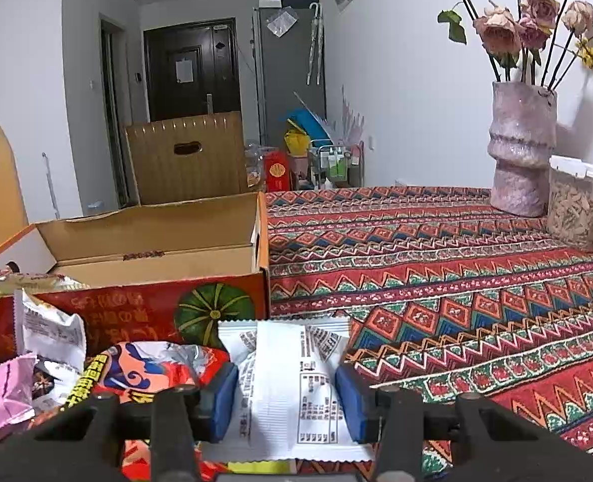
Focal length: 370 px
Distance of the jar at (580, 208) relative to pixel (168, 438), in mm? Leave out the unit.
581
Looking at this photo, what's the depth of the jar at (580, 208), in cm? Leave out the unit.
42.9
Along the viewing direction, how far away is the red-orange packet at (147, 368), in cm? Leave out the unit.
20.3
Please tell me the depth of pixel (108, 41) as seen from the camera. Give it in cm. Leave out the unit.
311.7
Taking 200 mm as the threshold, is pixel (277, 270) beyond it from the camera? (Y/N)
Y
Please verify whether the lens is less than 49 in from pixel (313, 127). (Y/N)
N
